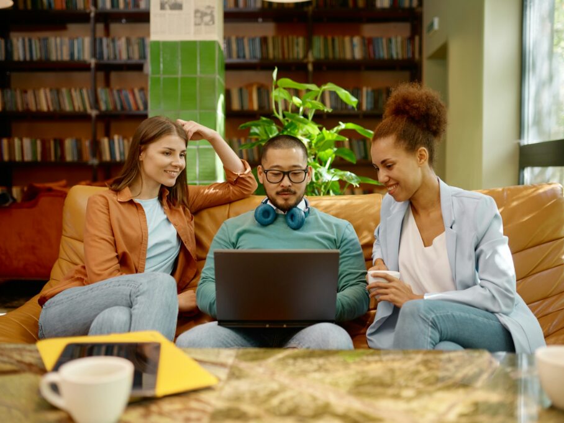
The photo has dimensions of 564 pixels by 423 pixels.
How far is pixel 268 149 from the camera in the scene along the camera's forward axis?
1.84 m

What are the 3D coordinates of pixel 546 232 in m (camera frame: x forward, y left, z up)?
(1.82, -0.92, -0.07)

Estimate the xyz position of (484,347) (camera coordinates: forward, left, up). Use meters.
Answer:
(1.31, -0.51, -0.34)

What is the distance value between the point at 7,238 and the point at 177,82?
65.8 inches

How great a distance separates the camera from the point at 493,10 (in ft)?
11.3

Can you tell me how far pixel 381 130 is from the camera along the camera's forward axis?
5.16 feet

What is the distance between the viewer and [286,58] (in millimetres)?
5289

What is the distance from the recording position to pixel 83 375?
0.71 m

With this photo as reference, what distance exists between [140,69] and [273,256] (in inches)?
191

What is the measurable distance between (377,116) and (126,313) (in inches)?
175

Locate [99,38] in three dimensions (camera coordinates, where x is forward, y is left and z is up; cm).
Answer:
(531, 185, 175)

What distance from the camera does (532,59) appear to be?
3.30 meters

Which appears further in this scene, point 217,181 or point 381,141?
point 217,181

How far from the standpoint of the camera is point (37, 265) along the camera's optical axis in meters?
3.72

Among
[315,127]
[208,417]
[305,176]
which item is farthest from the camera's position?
[315,127]

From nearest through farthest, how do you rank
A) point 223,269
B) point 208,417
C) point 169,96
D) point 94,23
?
point 208,417, point 223,269, point 169,96, point 94,23

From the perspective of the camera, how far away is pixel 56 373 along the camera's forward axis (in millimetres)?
704

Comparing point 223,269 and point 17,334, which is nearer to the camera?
point 223,269

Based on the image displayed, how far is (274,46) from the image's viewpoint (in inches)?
208

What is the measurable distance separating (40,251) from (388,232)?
2.95 metres

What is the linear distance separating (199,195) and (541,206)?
1.24 metres

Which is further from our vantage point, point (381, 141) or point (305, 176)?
point (305, 176)

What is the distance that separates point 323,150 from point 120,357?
2113 mm
